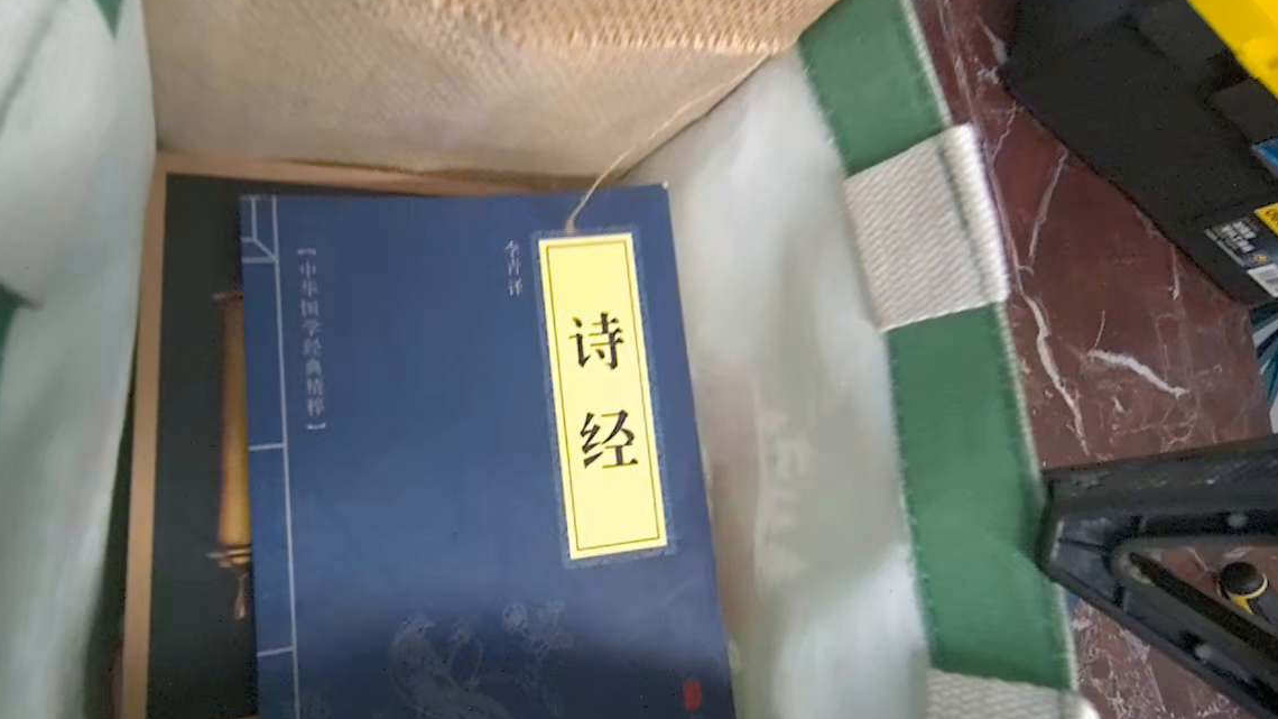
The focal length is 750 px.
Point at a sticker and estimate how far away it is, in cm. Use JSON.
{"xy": [585, 264], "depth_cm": 23.7}
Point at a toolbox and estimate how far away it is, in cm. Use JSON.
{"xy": [1243, 25], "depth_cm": 46.8}
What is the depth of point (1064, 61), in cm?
54.8
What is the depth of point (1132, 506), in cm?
15.2
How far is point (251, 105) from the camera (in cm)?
19.2
